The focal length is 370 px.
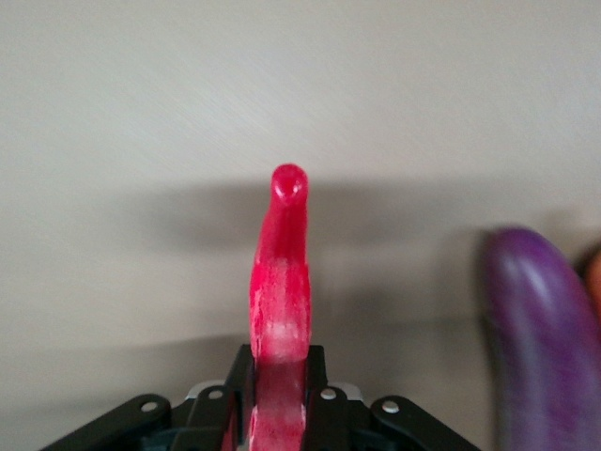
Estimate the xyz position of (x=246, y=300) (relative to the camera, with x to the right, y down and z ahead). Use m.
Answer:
(-0.027, 0.033, 0.171)

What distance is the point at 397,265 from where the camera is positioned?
0.17 metres

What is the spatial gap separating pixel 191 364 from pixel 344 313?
0.08 metres

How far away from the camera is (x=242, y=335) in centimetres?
17.3

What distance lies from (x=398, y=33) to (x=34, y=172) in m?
0.17

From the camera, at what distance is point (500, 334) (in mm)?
160

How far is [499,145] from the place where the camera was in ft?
0.54

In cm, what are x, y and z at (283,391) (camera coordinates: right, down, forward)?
(-0.8, 6.2, 13.9)

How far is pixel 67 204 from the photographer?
6.20 inches

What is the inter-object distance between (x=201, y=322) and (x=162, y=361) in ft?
0.09

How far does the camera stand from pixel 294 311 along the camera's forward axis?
0.436 feet

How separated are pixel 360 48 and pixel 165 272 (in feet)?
0.43

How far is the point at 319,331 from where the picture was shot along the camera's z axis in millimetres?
176

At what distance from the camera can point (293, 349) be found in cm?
13.6

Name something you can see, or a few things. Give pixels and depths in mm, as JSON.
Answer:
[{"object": "red chili pepper", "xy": [280, 273], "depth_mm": 131}, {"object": "purple eggplant", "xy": [545, 338], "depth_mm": 145}]

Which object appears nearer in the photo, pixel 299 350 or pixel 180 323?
pixel 299 350

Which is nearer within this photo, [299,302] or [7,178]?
[299,302]
